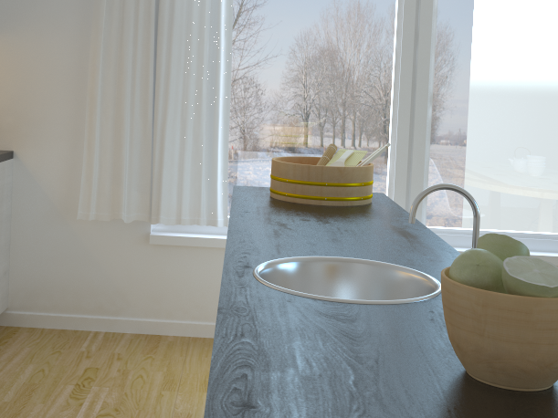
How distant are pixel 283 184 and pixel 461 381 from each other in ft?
5.76

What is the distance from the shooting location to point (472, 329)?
46.0 inches

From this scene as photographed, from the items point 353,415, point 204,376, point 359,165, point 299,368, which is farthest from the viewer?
point 204,376

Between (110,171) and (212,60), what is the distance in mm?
790

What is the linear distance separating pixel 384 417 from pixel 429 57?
348 cm

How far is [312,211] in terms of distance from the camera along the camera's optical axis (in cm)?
271

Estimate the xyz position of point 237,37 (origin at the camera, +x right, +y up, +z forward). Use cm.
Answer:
(-22, 92, 428)

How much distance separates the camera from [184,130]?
13.6 ft

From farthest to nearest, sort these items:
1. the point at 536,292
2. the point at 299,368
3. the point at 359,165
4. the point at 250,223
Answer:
1. the point at 359,165
2. the point at 250,223
3. the point at 299,368
4. the point at 536,292

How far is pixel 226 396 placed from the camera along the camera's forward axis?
1.09 meters

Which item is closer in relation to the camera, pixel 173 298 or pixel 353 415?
pixel 353 415

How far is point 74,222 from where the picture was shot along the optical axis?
4303 millimetres

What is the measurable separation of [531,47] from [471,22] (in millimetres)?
345

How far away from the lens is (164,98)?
4122 mm

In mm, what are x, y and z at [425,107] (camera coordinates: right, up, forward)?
(774, 544, 4343)

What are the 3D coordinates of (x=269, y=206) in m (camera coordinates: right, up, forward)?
(-0.03, 0.01, 2.76)

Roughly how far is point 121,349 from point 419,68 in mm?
2122

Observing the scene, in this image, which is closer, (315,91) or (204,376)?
(204,376)

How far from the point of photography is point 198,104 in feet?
13.6

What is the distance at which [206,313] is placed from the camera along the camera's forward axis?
14.5 ft

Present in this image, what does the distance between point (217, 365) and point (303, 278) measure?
2.52 feet

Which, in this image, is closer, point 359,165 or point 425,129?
point 359,165

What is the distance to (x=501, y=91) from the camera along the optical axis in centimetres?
438
